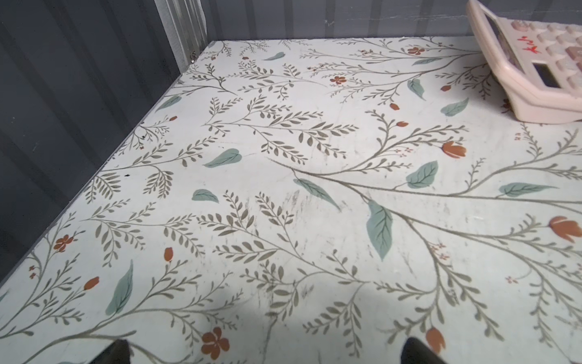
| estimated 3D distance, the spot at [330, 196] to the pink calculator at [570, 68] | 19.4 cm |
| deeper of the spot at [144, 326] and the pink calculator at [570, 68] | the pink calculator at [570, 68] |
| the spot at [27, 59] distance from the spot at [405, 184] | 32.9 cm |
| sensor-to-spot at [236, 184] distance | 20.8 cm |
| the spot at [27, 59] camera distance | 22.6 cm |
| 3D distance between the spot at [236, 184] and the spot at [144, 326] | 10.7 cm |
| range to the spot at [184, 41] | 41.9 cm |
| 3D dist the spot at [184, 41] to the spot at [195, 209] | 32.8 cm |
